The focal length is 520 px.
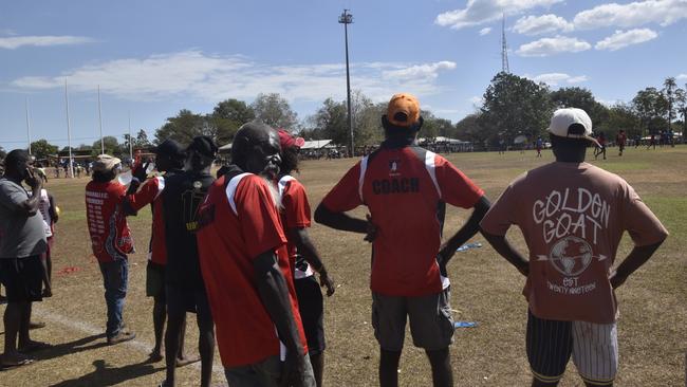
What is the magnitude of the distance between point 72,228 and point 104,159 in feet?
33.9

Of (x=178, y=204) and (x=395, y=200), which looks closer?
(x=395, y=200)

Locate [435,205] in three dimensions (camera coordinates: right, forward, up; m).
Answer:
(0.58, 3.22, -0.08)

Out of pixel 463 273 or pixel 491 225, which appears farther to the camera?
pixel 463 273

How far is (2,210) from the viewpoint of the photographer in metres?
5.27

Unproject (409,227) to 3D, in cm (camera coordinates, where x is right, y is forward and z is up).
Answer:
(41, 320, -21)

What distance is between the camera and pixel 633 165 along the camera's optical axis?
25.1 metres

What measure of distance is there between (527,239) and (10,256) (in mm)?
5002

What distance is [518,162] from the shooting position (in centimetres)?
3544

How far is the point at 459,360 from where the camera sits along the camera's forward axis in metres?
4.66

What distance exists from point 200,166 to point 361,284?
3.75 metres

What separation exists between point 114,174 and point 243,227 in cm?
396

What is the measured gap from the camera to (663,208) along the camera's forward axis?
471 inches

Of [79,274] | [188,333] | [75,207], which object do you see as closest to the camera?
[188,333]

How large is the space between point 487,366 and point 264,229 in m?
3.09

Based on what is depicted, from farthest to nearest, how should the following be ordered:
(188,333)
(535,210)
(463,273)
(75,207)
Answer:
(75,207)
(463,273)
(188,333)
(535,210)

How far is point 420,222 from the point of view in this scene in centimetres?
319

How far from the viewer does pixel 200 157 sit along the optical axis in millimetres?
4164

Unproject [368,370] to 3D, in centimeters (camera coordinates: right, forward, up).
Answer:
(22, 459, -158)

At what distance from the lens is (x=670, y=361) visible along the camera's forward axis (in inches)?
173

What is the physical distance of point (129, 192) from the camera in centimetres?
538

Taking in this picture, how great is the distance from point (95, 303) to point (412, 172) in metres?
5.72

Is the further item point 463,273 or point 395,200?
point 463,273
